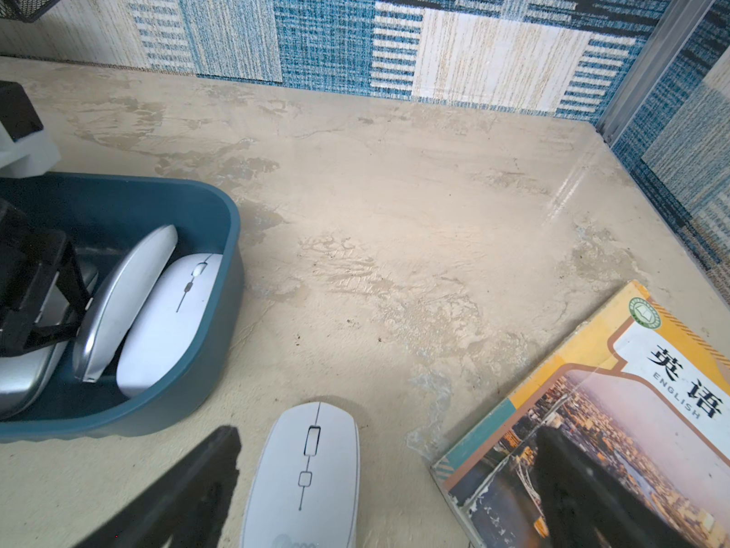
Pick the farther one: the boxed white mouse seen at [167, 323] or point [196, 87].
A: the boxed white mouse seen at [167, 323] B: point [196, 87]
B: point [196, 87]
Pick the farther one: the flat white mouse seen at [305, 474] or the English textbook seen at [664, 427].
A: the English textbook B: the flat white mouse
A: the English textbook
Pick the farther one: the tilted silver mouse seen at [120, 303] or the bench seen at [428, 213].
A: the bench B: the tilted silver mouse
A: the bench
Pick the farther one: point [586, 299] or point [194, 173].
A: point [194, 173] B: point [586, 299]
A: point [194, 173]
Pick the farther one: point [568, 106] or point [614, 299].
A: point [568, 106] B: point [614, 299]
A: point [568, 106]
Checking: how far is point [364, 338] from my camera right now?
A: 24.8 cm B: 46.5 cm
A: 24.8 cm
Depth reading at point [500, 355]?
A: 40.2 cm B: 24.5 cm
B: 24.5 cm
